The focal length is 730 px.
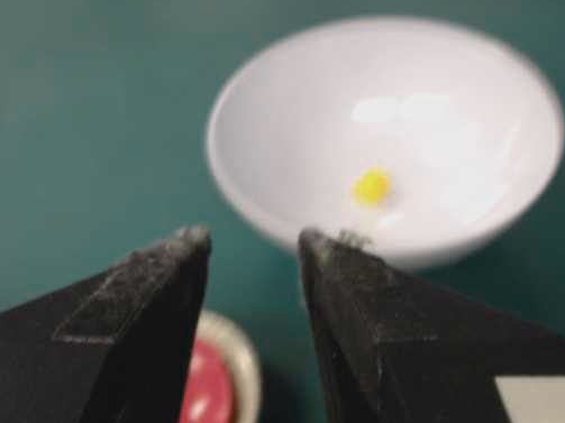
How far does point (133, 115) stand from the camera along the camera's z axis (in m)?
0.448

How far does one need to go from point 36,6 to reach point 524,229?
0.384 metres

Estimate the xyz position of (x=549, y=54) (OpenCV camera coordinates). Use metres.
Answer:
(0.163, -0.096, 0.450)

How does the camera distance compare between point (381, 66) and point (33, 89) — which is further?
point (33, 89)

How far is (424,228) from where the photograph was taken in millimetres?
349

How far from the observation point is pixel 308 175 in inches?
14.63

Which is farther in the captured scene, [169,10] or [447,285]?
[169,10]

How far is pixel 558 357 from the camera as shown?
89 millimetres

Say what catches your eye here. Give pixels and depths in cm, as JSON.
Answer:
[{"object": "bowl", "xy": [281, 134], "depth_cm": 37.4}, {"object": "block", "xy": [371, 185], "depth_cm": 35.4}]

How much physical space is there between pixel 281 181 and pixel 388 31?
0.094m

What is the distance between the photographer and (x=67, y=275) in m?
0.368

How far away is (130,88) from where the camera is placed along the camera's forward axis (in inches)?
18.33

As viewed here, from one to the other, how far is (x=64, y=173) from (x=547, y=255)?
0.866ft

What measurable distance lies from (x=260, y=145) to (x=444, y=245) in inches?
4.84

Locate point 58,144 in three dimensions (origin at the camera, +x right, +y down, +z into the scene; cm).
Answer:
(-13.4, -4.0, 43.5)

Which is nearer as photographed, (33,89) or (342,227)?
(342,227)

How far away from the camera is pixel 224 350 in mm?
301

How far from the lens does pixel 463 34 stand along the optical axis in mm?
360
